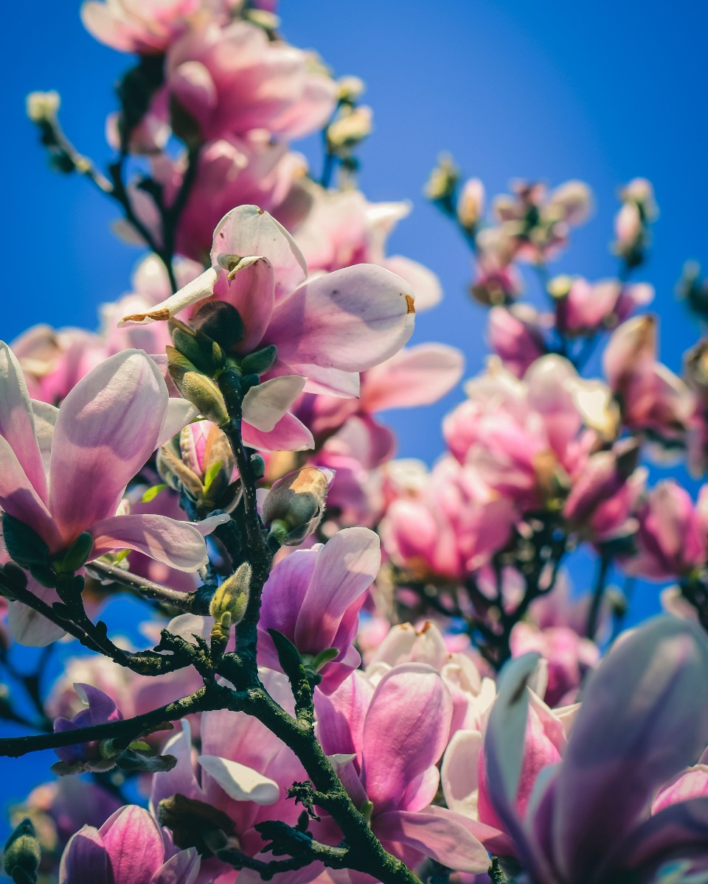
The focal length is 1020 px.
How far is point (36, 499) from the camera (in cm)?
36.2
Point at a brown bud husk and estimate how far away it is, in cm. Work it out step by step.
Position in the image: (296, 504)
Endpoints: (282, 541), (314, 467)
Size in pixels = √((314 - 282)² + (541 - 467)²) = 81 px
Actual size ≈ 3.2 cm
Depth = focal length × actual size / size in pixels = 1020 × 3.2 / 81 = 40.3 cm
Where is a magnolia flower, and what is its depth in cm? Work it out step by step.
Position in the image: (293, 320)
Endpoints: (213, 256), (362, 370)
Size in pixels = √((362 - 213)² + (370 - 256)²) = 188 px
Actual size ≈ 7.4 cm
Depth = focal length × actual size / size in pixels = 1020 × 7.4 / 188 = 40.1 cm
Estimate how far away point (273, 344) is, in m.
0.414
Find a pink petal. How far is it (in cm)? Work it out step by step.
Position in the image: (105, 438)
Endpoints: (63, 539), (141, 352)
Size in pixels = √((141 - 63)² + (539 - 352)²) = 203 px
Actual size ≈ 7.3 cm
Depth = focal length × actual size / size in pixels = 1020 × 7.3 / 203 = 36.7 cm
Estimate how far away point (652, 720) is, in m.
0.318
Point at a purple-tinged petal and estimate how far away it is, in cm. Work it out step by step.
Position in the image: (510, 753)
Endpoints: (509, 661), (539, 879)
Size in pixels = √((539 - 509)² + (879 - 661)²) = 220 px
Actual size ≈ 7.1 cm
Depth = focal length × actual size / size in pixels = 1020 × 7.1 / 220 = 32.9 cm
